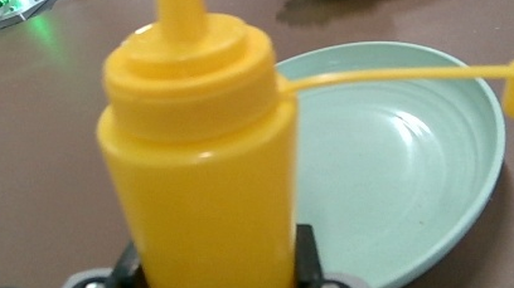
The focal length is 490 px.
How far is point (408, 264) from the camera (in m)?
0.17
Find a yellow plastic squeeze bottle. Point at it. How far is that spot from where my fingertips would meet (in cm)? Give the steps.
Where the fingertips would meet: at (229, 251), depth ≈ 16.4 cm
Yellow plastic squeeze bottle: at (198, 122), depth ≈ 9.4 cm
Forward = object depth - fingertip depth = 9.4 - 16.4 = -7.0 cm
Right of the fingertips ≈ -0.1 cm
Down from the fingertips ≈ -5.0 cm
Straight-line distance = √(forward² + right² + down²) = √((-7.0)² + (-0.1)² + (-5.0)²) = 8.6 cm
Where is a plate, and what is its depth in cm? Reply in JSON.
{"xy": [399, 159], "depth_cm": 25.6}
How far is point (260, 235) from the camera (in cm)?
10.8
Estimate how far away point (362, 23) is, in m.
0.41
